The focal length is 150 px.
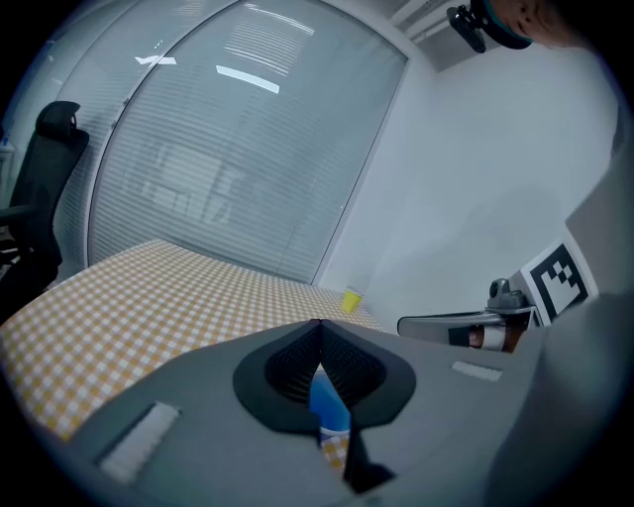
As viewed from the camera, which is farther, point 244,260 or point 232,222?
point 244,260

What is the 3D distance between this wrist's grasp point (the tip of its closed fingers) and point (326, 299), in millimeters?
441

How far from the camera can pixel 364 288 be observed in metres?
0.719

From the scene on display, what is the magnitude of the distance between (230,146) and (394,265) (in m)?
0.804

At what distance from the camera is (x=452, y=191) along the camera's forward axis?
436 millimetres

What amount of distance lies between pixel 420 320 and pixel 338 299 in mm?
470

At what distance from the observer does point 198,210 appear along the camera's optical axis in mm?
425

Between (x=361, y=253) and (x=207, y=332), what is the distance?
60.4 centimetres

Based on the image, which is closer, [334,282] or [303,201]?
[303,201]

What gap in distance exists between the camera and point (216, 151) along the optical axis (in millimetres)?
393

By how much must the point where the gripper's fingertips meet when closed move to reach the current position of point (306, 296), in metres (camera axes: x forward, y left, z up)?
(0.380, 0.047, -0.099)

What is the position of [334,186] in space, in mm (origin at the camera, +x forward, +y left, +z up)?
(568, -65, 259)

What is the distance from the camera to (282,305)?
14.78 inches

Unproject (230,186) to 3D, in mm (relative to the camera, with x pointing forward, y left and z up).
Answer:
(445, 300, 222)

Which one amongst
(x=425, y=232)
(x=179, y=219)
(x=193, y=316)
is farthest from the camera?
(x=425, y=232)

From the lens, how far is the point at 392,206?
65.3cm

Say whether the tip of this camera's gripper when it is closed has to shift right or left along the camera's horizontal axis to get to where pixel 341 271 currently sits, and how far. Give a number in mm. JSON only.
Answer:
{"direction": "right", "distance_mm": 92}

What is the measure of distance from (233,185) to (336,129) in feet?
1.501

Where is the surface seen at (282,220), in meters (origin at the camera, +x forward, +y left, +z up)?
(0.538, 0.131, 0.115)

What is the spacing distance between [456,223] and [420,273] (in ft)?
0.746

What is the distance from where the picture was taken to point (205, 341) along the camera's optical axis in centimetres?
17.2

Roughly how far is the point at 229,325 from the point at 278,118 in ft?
2.132

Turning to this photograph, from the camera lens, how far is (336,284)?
0.650 meters

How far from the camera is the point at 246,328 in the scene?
242mm

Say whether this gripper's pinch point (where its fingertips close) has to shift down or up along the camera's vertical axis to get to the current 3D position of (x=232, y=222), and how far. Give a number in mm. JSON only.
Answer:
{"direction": "up", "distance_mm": 155}

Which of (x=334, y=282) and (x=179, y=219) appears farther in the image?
(x=334, y=282)

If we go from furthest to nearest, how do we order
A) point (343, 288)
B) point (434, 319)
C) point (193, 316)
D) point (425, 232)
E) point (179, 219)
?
point (343, 288) > point (425, 232) > point (179, 219) > point (193, 316) > point (434, 319)
